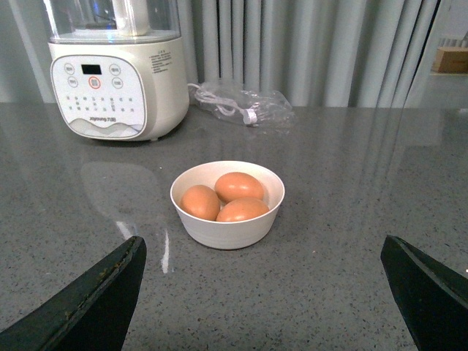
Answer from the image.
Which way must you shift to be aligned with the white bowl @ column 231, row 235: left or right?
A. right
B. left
B
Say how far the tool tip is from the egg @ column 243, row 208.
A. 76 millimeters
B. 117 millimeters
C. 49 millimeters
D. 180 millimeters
D
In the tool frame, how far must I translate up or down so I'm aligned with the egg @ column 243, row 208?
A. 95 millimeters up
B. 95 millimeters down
B
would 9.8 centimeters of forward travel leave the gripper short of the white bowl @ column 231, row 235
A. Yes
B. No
A
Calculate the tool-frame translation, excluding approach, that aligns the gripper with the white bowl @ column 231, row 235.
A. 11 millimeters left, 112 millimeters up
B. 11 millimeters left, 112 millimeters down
B
